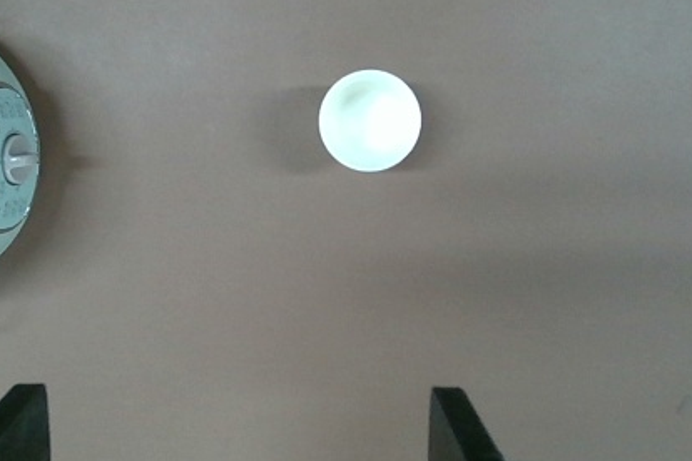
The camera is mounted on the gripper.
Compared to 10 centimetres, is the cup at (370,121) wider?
no
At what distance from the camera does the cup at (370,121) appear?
524 millimetres
